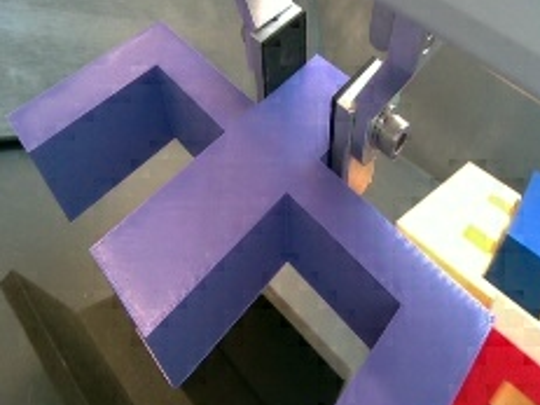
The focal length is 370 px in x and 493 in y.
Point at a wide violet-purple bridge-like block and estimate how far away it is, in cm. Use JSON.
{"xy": [258, 195], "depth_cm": 12.0}
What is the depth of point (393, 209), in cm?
41.1
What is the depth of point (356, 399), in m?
0.092
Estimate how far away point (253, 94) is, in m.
0.459
